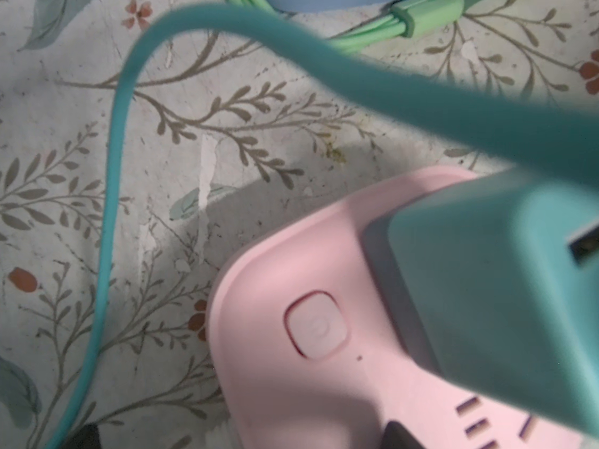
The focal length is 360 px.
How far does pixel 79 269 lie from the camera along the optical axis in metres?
0.109

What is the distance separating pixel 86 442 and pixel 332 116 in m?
0.122

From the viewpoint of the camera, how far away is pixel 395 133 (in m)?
0.144

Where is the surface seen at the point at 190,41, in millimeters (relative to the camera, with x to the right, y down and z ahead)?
(-39, -60, 125)

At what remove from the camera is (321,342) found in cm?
9.7

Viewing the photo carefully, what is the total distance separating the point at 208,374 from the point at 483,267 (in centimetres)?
9.0

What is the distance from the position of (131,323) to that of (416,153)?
0.388 ft

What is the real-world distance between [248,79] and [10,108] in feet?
0.266

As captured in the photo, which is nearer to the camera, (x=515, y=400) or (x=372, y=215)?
(x=515, y=400)

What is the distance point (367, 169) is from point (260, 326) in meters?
0.073

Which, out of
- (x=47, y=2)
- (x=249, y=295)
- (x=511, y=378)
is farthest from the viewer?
(x=47, y=2)

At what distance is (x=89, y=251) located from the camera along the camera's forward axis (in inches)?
4.33

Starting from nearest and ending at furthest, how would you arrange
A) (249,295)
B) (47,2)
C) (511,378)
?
(511,378), (249,295), (47,2)

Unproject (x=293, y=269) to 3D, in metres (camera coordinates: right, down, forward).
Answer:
(-0.002, 0.011, 0.096)

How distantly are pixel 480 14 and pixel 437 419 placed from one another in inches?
5.53

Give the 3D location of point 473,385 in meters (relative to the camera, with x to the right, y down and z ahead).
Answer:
(0.036, 0.032, 0.082)

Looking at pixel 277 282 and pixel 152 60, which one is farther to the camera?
pixel 152 60

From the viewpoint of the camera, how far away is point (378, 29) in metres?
0.138

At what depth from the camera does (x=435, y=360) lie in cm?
9.3

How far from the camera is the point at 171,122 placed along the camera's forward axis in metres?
0.121

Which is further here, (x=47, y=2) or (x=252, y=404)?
(x=47, y=2)

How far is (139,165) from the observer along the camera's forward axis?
11.7 centimetres

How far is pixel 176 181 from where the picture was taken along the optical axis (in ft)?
0.394
